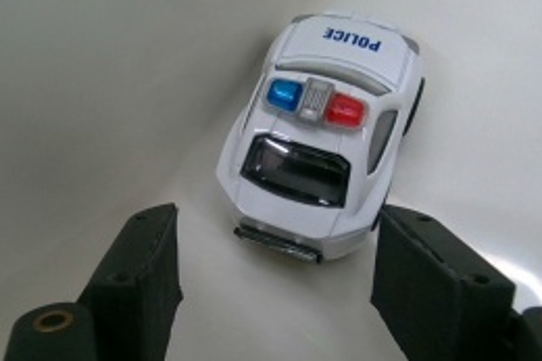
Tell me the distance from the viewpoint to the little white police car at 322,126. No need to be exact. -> 0.11 m
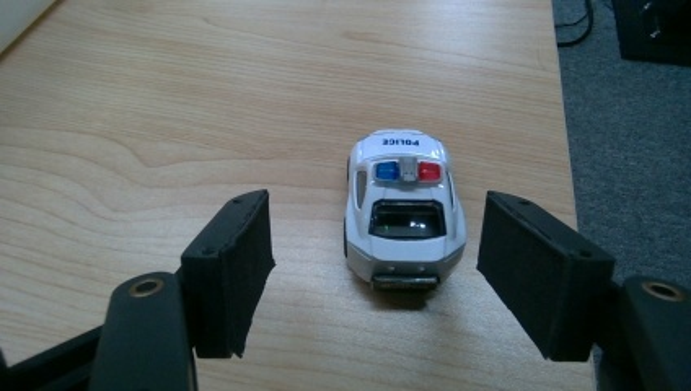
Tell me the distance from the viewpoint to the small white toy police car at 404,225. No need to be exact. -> 0.11 m
